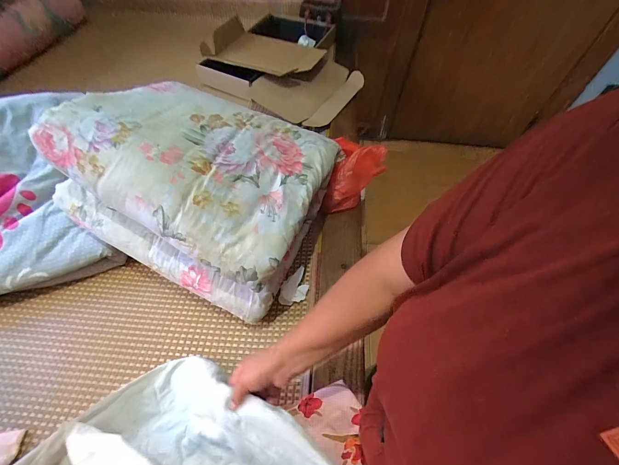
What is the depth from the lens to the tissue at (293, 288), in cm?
68.1
